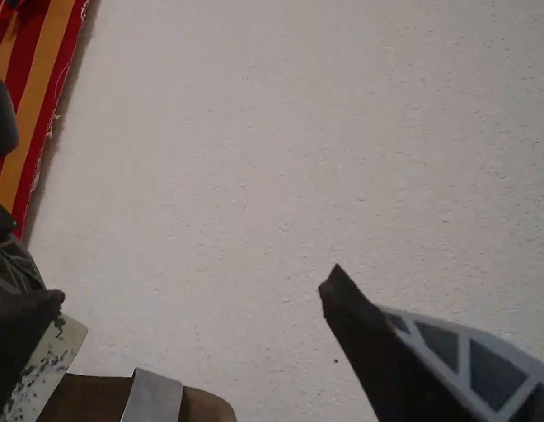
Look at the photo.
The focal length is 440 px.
depth to the spot at pixel column 2, row 212 ... 0.255 meters
depth at the spot at pixel column 54, row 380 ... 0.246 meters
sensor-to-spot at pixel column 95, row 87 distance ... 0.490 meters
